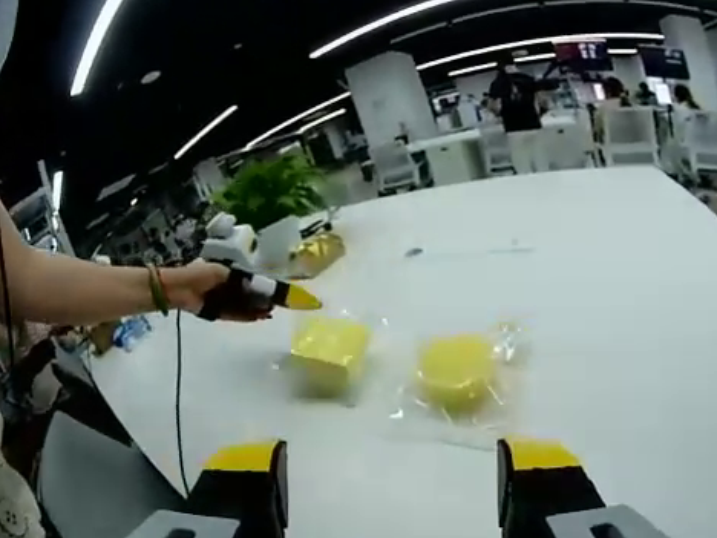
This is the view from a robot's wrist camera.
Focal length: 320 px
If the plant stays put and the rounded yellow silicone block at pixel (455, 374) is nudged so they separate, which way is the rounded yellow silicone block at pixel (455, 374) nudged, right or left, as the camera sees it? right
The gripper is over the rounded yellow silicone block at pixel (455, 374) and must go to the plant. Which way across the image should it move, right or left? left
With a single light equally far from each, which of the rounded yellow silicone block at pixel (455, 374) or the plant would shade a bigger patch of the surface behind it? the plant
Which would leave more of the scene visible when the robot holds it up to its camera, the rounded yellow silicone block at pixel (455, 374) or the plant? the rounded yellow silicone block
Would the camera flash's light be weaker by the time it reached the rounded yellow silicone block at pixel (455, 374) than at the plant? no
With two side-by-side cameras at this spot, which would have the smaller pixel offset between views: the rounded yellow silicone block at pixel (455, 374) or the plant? the plant
